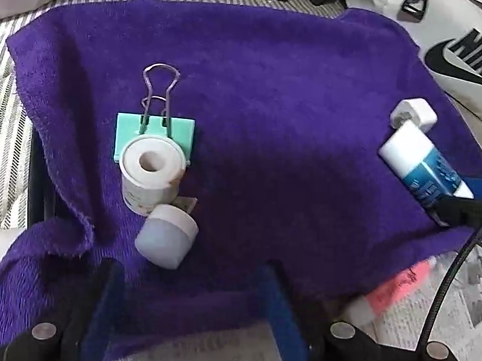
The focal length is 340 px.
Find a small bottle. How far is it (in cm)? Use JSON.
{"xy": [168, 239], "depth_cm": 14.3}
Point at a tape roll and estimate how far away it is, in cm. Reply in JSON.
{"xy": [152, 168], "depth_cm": 15.4}
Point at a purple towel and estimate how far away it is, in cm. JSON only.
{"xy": [280, 76], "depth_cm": 24.6}
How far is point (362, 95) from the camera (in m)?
0.256
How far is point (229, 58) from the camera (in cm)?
24.4
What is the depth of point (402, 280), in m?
0.164
